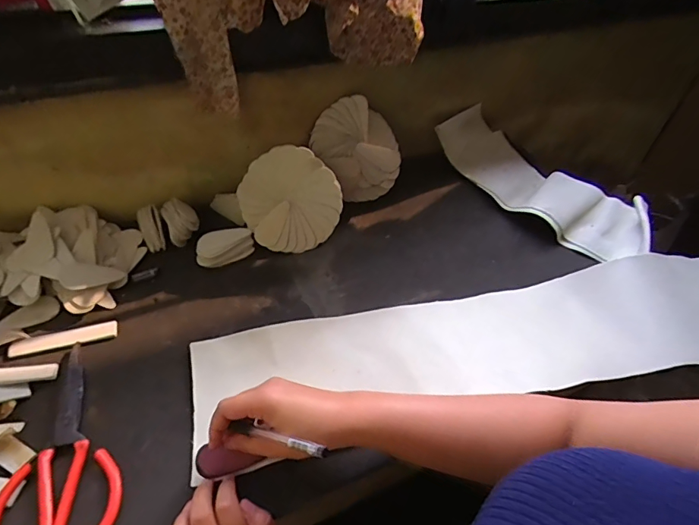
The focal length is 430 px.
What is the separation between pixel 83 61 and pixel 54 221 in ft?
0.637

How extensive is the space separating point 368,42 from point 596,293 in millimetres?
461

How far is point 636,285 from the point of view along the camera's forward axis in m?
0.556

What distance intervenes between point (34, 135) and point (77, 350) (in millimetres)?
256

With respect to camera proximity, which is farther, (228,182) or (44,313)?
(228,182)

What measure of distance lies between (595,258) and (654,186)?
102.0cm

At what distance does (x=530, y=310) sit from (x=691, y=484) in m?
0.333

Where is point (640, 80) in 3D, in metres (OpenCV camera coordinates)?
(0.614, -0.384, 0.905)

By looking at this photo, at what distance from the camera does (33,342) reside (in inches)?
19.02

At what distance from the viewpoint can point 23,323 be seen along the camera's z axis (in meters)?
0.498

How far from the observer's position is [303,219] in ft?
1.900

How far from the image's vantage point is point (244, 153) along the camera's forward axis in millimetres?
640

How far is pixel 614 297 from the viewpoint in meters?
0.548

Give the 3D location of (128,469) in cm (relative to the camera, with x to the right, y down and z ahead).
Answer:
(-20.4, 19.2, 40.0)

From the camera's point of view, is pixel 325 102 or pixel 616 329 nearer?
pixel 616 329

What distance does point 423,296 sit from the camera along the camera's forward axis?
0.557 m

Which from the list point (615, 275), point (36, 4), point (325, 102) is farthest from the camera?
point (325, 102)

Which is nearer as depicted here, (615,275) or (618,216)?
(615,275)

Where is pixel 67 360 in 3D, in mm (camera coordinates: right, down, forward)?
(-305, 107, 469)

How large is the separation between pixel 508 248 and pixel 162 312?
47.2 cm

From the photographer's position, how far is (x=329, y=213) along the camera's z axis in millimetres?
575

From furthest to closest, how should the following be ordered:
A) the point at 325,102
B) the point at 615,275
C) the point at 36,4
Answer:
the point at 325,102
the point at 615,275
the point at 36,4

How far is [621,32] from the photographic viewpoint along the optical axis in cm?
77.6
